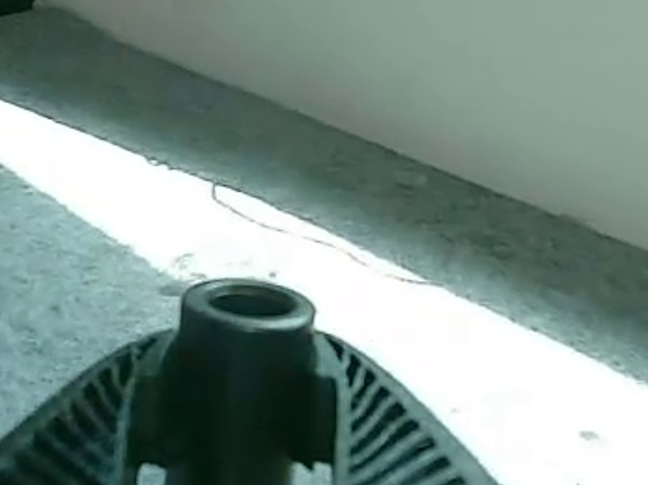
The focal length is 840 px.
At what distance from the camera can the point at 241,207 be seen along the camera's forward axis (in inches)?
18.78

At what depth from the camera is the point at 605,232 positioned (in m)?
0.506

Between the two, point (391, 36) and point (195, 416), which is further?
point (391, 36)

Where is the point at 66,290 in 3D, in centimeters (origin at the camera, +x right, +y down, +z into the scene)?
(-11.9, 2.2, 38.5)

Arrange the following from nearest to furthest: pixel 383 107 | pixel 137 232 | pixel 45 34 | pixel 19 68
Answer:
pixel 137 232
pixel 383 107
pixel 19 68
pixel 45 34

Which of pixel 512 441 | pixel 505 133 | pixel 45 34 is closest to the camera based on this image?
pixel 512 441

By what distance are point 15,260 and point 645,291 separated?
321 mm

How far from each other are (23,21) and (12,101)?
0.617 ft

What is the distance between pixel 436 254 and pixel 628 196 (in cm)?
12.3

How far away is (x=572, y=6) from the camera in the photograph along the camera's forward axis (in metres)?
0.473

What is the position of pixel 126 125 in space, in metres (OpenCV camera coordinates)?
(-0.133, -0.078, 0.555)

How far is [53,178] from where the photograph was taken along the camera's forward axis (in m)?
0.478

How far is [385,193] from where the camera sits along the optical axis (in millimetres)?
514

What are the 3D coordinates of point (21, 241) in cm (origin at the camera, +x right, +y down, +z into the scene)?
(-15.1, 0.0, 41.6)

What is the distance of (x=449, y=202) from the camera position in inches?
20.27

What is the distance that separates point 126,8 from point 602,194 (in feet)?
1.381

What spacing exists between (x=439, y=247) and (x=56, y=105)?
0.286 metres

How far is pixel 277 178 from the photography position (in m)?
0.514

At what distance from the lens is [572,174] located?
50.7cm

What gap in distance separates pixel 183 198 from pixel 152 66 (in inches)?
8.85

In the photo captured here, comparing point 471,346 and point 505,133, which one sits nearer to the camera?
point 471,346

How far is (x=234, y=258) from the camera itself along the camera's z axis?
429mm

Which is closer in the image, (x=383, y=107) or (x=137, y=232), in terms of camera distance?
(x=137, y=232)
